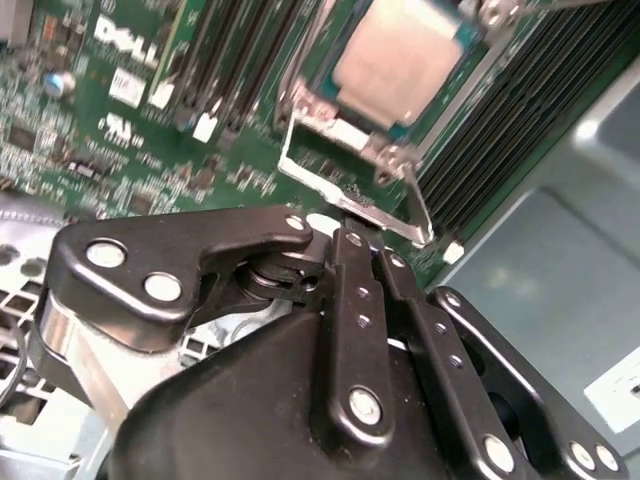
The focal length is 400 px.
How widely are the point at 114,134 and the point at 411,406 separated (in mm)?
174

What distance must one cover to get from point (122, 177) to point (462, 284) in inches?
7.22

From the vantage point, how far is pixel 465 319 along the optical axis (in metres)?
0.12

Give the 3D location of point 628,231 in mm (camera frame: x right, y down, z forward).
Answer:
(114, -2, 144)

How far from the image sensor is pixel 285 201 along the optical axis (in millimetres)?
205

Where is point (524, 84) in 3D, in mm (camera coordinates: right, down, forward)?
(92, -68, 175)

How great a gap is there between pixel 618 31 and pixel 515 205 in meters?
0.08

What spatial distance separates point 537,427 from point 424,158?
5.13 inches

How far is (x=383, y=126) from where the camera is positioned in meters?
0.18

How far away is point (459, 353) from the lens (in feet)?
0.30

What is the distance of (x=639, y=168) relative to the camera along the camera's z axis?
0.15 meters

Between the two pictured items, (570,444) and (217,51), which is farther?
(217,51)

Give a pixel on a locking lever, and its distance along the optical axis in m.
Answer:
(315, 175), 0.196 m

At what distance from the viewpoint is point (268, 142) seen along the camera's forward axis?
18.7 centimetres

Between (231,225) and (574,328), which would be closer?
(231,225)

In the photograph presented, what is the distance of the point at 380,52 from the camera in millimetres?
160

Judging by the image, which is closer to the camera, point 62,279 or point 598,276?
point 62,279

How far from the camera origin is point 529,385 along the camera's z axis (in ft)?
0.33
